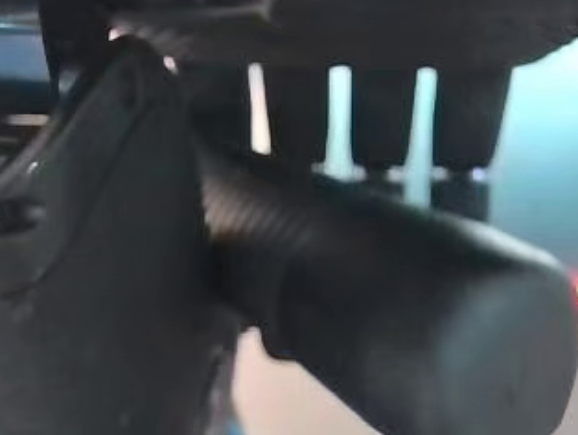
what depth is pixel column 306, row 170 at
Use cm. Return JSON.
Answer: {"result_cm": 9.8}
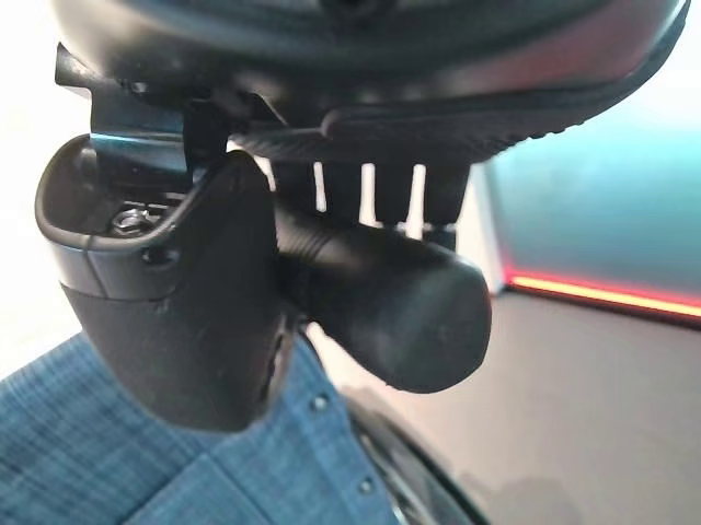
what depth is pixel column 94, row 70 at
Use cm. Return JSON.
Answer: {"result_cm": 5.4}
